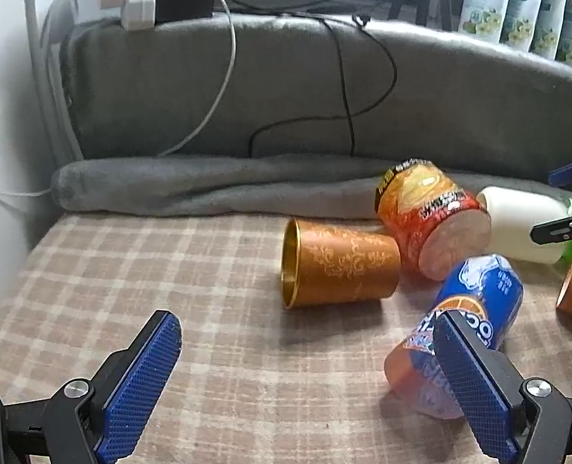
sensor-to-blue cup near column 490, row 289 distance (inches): 8.7
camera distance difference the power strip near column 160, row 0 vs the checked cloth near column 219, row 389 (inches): 2.9
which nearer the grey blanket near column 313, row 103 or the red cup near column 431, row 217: red cup
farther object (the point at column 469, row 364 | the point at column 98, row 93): point at column 98, row 93
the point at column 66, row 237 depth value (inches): 13.6
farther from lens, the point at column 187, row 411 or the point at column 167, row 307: point at column 167, row 307
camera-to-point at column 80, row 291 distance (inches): 11.4
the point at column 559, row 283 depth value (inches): 12.0
